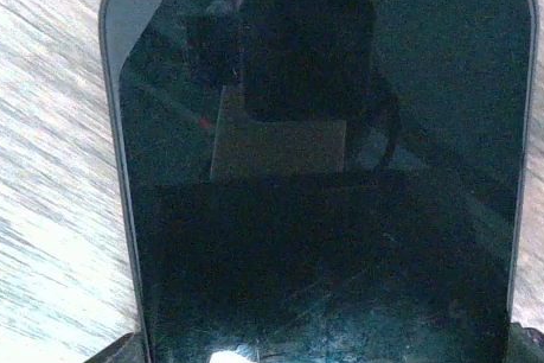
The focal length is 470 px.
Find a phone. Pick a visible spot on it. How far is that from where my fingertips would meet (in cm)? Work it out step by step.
Where the fingertips would meet: at (331, 358), depth ~ 9.5 cm
Phone: at (319, 107), depth ~ 7.8 cm
Forward = object depth - fingertip depth = 7.8 - 9.5 = -1.7 cm
Right of the fingertips ~ -0.2 cm
Down from the fingertips ~ -4.8 cm
Straight-line distance = sqrt(forward**2 + right**2 + down**2) = sqrt((-1.7)**2 + (-0.2)**2 + (-4.8)**2) = 5.1 cm
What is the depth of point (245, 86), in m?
0.08
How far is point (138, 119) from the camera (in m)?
0.08
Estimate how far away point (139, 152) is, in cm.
7.8
